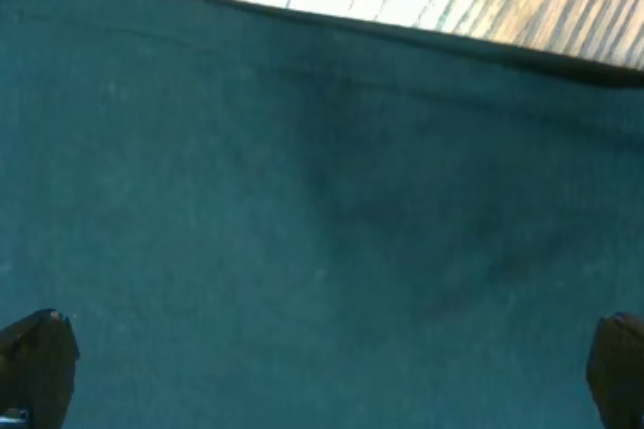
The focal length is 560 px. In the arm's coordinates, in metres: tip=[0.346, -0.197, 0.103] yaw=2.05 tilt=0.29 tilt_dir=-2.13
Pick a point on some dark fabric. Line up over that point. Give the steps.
Dark fabric: at (333, 211)
Where the gripper would land: (379, 181)
Error right in the image ≈ -0.018 m
Error up in the image ≈ -0.012 m
Image right, in the arm's axes = (cos(yaw), sin(yaw)) = (cos(2.05), sin(2.05)) = (-0.461, 0.887)
Image up, in the arm's axes = (-sin(yaw), cos(yaw)) = (-0.887, -0.461)
Move = error right · image right + error up · image up = -0.018 · (-0.461, 0.887) + (-0.012) · (-0.887, -0.461) = (0.019, -0.010) m
Goal = tip + move = (0.346, -0.197) + (0.019, -0.010) = (0.365, -0.207) m
Distance to move = √(0.019² + (-0.010)²) = 0.021 m
Already lined up (within 0.02 m)? 0.021 ≥ 0.02, so no
